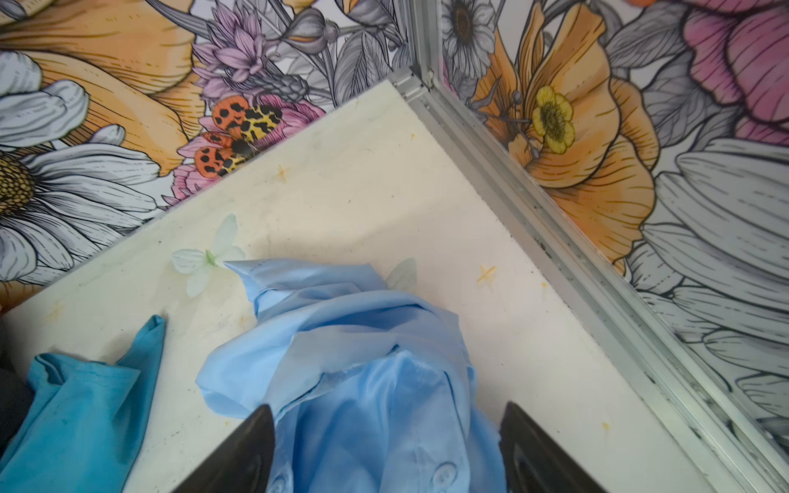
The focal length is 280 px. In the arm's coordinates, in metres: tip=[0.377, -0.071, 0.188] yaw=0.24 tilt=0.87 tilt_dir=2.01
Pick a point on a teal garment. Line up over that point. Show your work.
Teal garment: pixel (72, 449)
Going straight down, the gripper lands at: (428, 393)
Offset right in the picture ≈ -0.358 m
Offset up in the picture ≈ -0.047 m
Picture right, in the arm's axes = (cos(yaw), sin(yaw)) = (cos(0.24), sin(0.24)) = (0.971, 0.238)
Picture up, in the arm's axes = (-sin(yaw), cos(yaw)) = (-0.238, 0.971)
Move = offset right · picture right + offset up · picture up = -0.358 · (0.971, 0.238) + (-0.047) · (-0.238, 0.971) = (-0.336, -0.131) m
New position = tip + move = (0.377, -0.071) + (-0.336, -0.131) = (0.041, -0.202) m
Distance to move = √((-0.336)² + (-0.131)²) = 0.361 m
Lined up before the move (within 0.02 m)? 0.361 ≥ 0.02, so no
